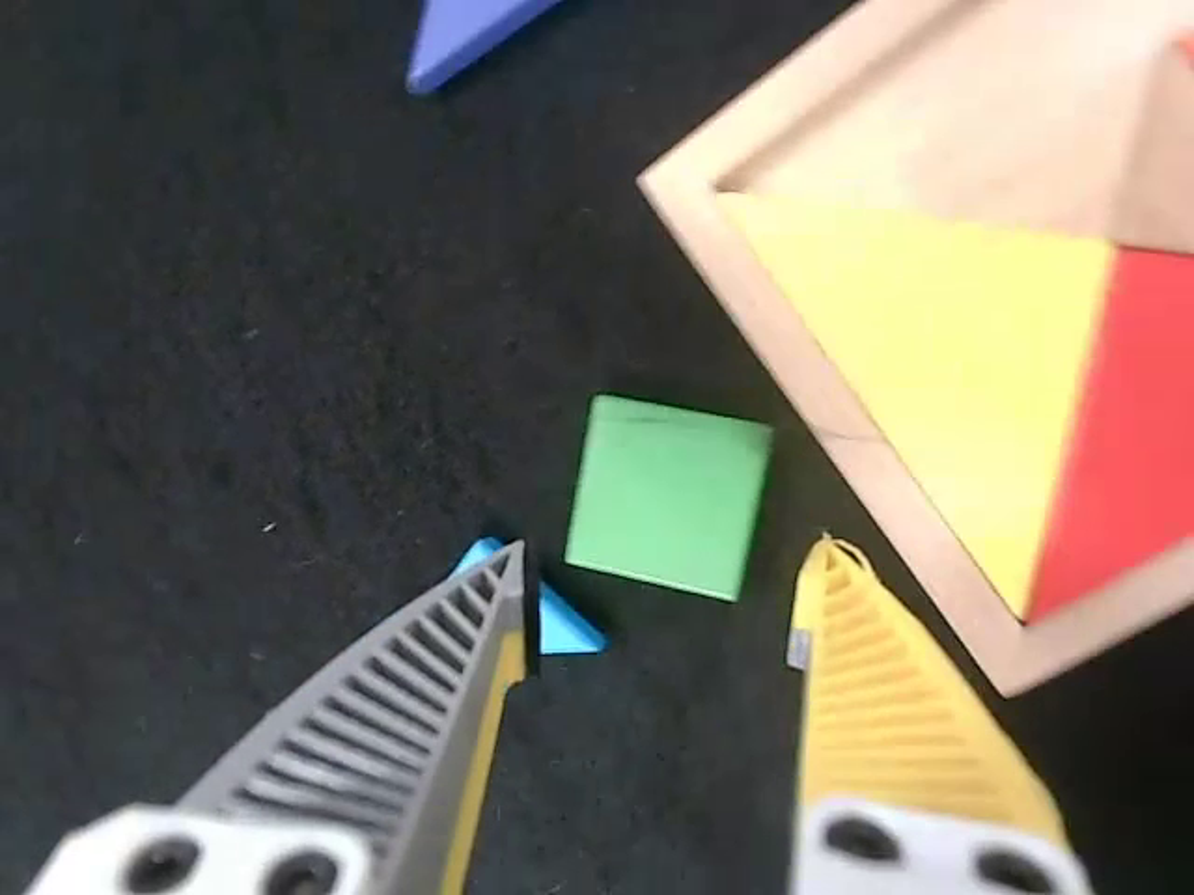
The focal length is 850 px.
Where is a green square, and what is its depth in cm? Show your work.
Position in the image: (668, 493)
Edge pixels: (577, 478), (756, 514)
Size in pixels = sqrt((756 - 577)^2 + (514 - 478)^2) = 183 px
True size: about 3.6 cm
Distance from the camera = focal length * true size / size in pixels = 850 * 3.6 / 183 = 16.7 cm
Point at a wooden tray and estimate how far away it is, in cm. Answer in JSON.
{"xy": [851, 426], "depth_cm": 16.0}
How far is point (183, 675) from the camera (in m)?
0.205
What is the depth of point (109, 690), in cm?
21.1
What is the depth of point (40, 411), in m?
0.211
